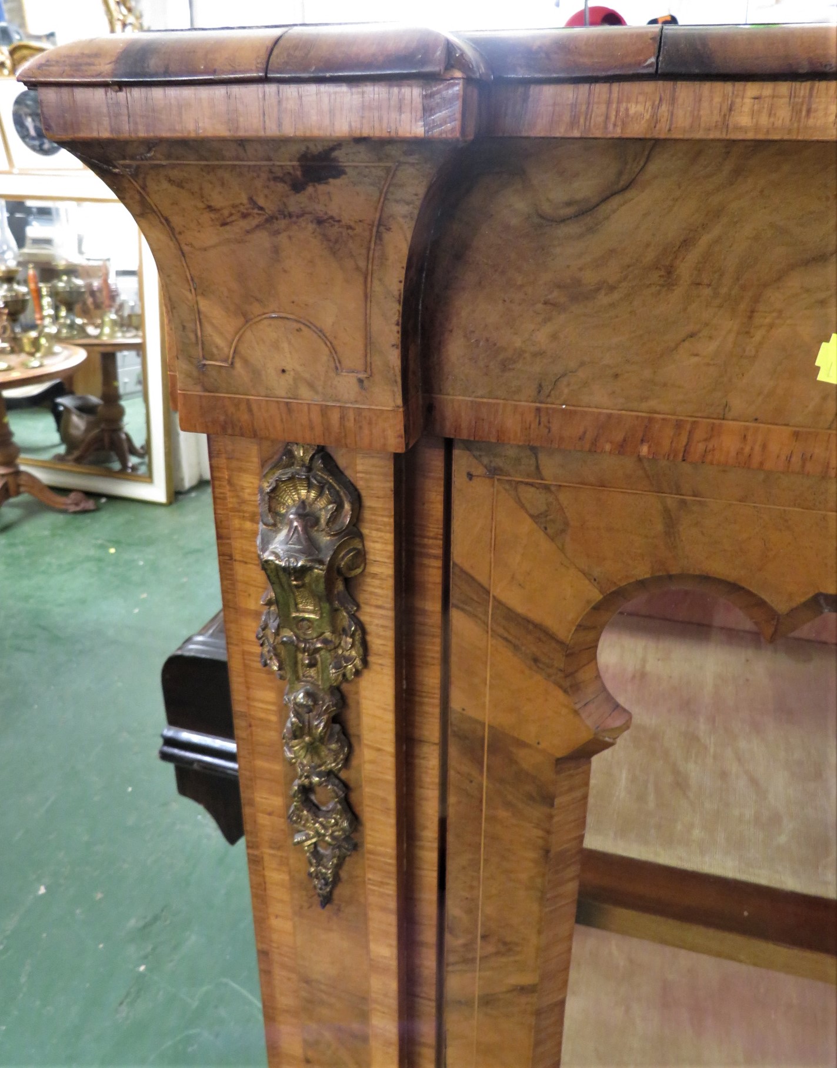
<question>I want to know how far point (310,616) is from the gilt metal mount at (314,638). In centimeters, please.</question>
<answer>~1.2 centimetres</answer>
<question>From the camera, how far is the gilt metal mount at (314,638), in centimeters?</question>
<answer>~45.6 centimetres</answer>
<question>I want to know how far point (147,151) is from the camera. In centimeters, please.</question>
<answer>~37.3 centimetres</answer>
<question>Report the point-to-point distance between point (147,151) and point (692,323). In centimeters, please.</question>
<answer>~18.1 centimetres</answer>
<question>What's the distance to point (310,616) from the camera position, in centimeters?</question>
<answer>~44.8 centimetres</answer>
<question>Give the depth of point (692,323) relative to the camera. In centimeters, please.</question>
<answer>~38.2 centimetres</answer>
<question>How far does point (339,366) lie from the point of view of this shot, in centimeters?</question>
<answer>~39.9 centimetres</answer>
